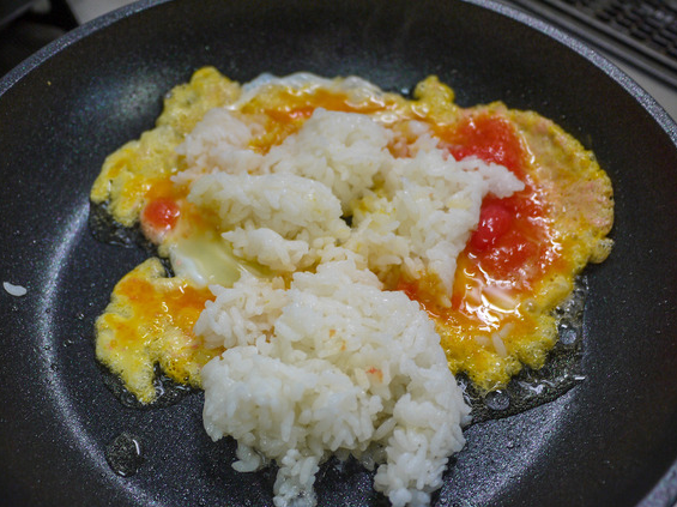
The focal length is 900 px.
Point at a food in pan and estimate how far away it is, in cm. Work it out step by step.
Pixel: (344, 266)
Opposite edges: (114, 291), (610, 241)
Apparent size = sqrt((610 - 114)**2 + (291 - 241)**2) = 499 px
True size ~ 16.0 cm
Distance from the camera = focal length * true size / apparent size = 900 * 16.0 / 499 = 28.9 cm
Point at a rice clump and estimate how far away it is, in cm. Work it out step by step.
Pixel: (336, 297)
Opposite edges: (314, 506), (325, 110)
Apparent size = sqrt((325 - 314)**2 + (506 - 110)**2) = 396 px
True size ~ 12.0 cm
Distance from the camera = focal length * true size / apparent size = 900 * 12.0 / 396 = 27.3 cm
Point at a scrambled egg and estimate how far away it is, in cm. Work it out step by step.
Pixel: (487, 266)
Opposite edges: (95, 201), (612, 219)
Apparent size = sqrt((612 - 95)**2 + (219 - 201)**2) = 517 px
True size ~ 17.1 cm
Distance from the camera = focal length * true size / apparent size = 900 * 17.1 / 517 = 29.8 cm
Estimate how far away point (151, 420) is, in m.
0.273
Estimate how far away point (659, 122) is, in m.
0.284
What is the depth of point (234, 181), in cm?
29.1
